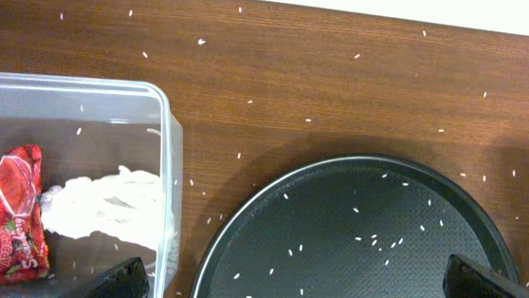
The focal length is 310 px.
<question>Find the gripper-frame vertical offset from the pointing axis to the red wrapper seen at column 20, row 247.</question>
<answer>down: 0.128 metres</answer>
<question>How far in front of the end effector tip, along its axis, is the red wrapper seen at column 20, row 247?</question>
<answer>0.155 metres</answer>
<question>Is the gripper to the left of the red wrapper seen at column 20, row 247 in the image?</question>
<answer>nope</answer>
